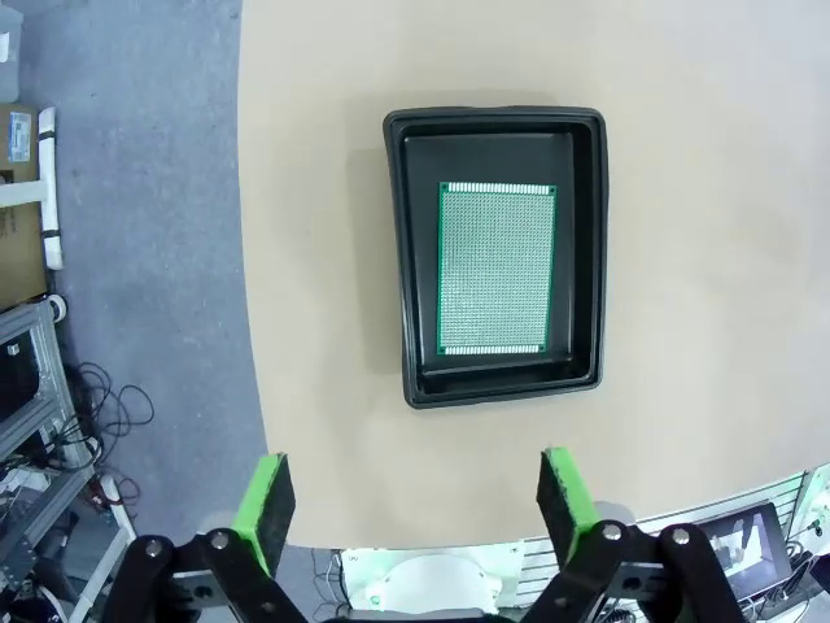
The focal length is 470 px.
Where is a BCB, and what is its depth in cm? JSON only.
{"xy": [497, 266], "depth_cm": 31.3}
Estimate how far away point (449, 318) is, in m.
0.322
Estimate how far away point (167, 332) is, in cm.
120.1
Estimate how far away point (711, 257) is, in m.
0.322
